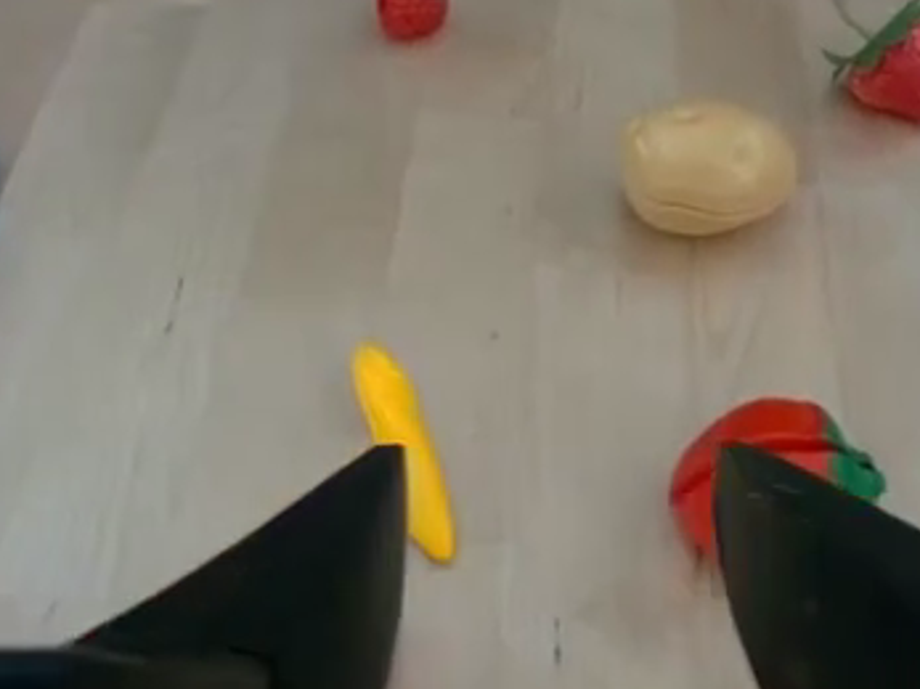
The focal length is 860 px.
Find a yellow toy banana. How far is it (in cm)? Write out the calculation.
Position in the image: (383, 382)
Edge pixels: (367, 344), (448, 560)
Apparent size = sqrt((448 - 367)^2 + (560 - 344)^2) = 231 px
Physical size: about 6.6 cm
Distance = focal length * physical size / apparent size = 860 * 6.6 / 231 = 24.6 cm
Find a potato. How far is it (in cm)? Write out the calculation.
Position in the image: (706, 155)
Edge pixels: (624, 168), (796, 168)
Apparent size = 796 - 624 = 172 px
Physical size: about 5.1 cm
Distance = focal length * physical size / apparent size = 860 * 5.1 / 172 = 25.5 cm
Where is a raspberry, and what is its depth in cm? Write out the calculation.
Position in the image: (412, 1)
Edge pixels: (377, 7), (446, 7)
Apparent size = 446 - 377 = 69 px
Physical size: about 2.6 cm
Distance = focal length * physical size / apparent size = 860 * 2.6 / 69 = 32.4 cm
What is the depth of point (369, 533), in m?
0.087
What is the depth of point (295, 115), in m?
0.307
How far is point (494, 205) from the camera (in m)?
0.286
